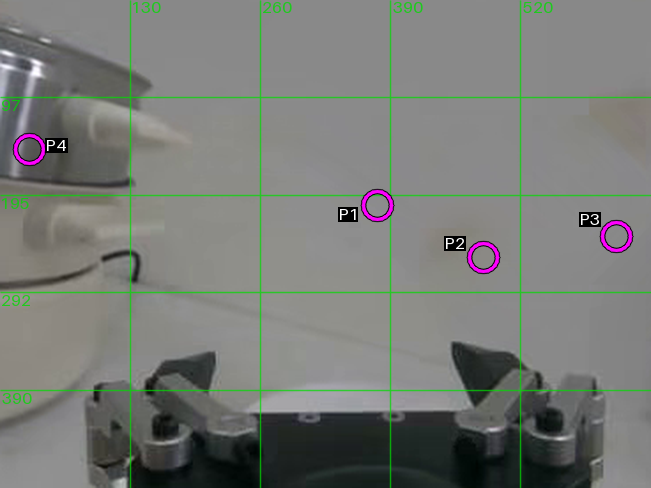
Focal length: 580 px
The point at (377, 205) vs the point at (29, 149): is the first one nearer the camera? no
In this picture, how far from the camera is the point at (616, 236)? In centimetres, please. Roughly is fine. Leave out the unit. 66
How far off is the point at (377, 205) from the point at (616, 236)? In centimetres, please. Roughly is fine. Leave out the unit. 27
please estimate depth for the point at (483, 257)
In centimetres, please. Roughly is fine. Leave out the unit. 68
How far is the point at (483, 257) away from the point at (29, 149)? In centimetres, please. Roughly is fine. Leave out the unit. 51
